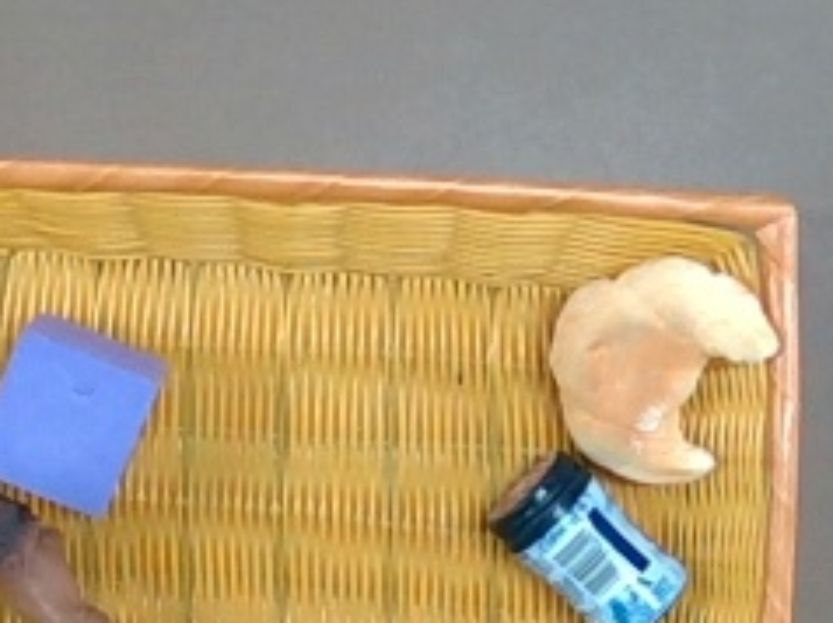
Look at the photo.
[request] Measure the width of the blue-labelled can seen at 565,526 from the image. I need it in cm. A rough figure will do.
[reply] 4 cm
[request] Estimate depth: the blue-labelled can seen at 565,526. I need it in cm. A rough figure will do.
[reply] 57 cm
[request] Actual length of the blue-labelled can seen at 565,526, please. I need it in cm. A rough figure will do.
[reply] 9 cm
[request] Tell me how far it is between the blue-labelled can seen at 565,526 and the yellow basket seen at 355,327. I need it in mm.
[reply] 127 mm
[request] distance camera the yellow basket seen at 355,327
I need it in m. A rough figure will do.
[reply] 0.60 m
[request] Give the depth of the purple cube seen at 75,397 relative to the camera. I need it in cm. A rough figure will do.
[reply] 54 cm
